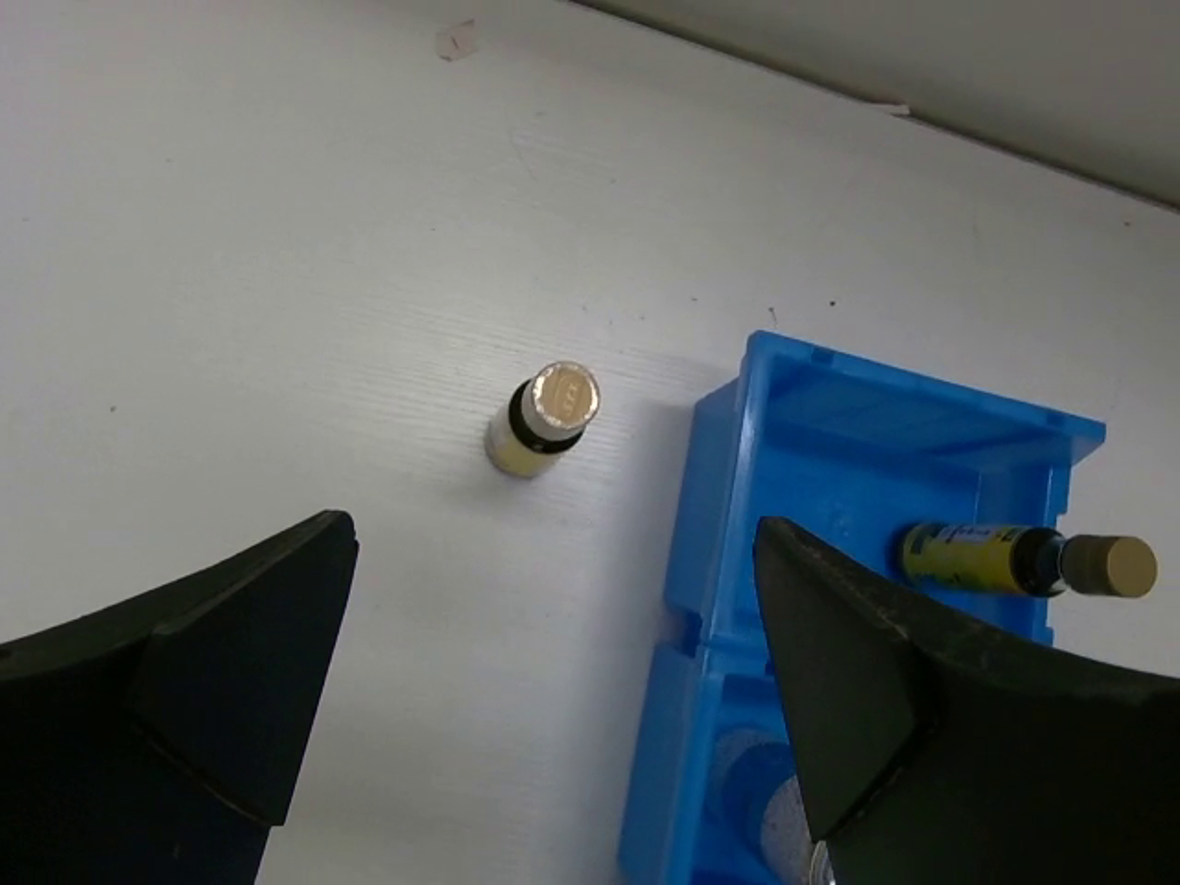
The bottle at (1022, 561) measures 3.4 centimeters across.
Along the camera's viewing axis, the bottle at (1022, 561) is 36.6 centimeters out.
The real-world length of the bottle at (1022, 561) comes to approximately 13.7 centimeters.
